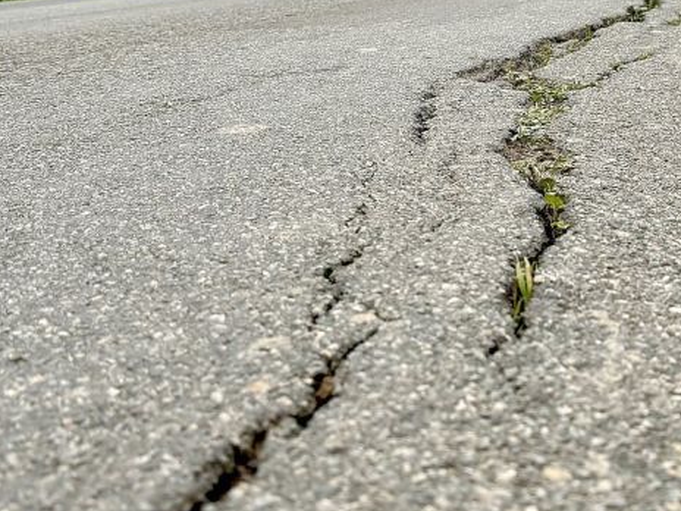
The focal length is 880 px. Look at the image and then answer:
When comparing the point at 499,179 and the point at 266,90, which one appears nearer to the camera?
the point at 499,179

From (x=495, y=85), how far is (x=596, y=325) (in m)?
1.79

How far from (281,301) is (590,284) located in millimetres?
518

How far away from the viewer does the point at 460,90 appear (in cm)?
291

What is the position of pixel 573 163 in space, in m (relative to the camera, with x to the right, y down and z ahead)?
(0.57, -0.22, 2.10)

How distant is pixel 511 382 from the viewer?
3.90ft

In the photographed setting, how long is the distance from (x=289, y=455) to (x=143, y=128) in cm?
176

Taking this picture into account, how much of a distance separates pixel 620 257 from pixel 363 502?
78cm

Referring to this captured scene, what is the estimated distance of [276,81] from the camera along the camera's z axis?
3.24 m

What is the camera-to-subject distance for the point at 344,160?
7.25 feet

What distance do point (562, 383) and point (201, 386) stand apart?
1.60 feet

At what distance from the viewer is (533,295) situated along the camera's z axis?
1433mm

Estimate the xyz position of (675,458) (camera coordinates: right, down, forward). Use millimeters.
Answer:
(396, 242, 1010)

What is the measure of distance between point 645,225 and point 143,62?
267 cm

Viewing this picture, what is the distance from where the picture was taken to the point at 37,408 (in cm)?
122

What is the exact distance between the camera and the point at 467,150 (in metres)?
2.23

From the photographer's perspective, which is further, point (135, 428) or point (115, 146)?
point (115, 146)

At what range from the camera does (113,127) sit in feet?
8.84

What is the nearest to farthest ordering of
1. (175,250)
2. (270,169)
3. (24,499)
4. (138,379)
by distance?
(24,499) → (138,379) → (175,250) → (270,169)

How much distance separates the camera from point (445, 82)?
3030 mm

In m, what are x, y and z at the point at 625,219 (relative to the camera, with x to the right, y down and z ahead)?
(0.58, -0.07, 1.72)

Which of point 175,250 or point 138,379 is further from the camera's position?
point 175,250

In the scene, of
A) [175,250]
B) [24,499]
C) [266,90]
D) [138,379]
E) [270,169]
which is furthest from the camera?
[266,90]
